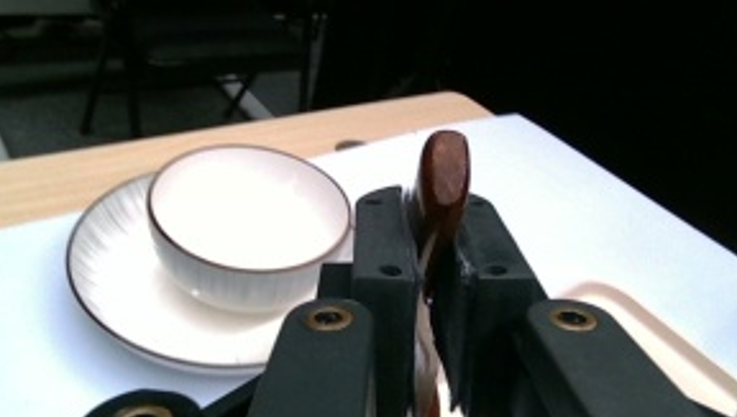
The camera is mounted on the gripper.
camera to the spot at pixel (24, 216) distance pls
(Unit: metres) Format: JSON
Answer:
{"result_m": 0.402}
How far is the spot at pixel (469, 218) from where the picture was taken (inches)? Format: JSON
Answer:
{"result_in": 4.0}
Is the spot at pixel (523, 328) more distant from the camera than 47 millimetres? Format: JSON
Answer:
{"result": true}
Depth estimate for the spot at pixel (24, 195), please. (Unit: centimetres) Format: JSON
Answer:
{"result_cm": 41.7}
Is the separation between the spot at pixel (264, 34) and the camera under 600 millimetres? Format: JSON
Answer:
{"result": false}
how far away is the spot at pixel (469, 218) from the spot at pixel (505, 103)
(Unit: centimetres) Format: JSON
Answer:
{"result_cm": 138.1}
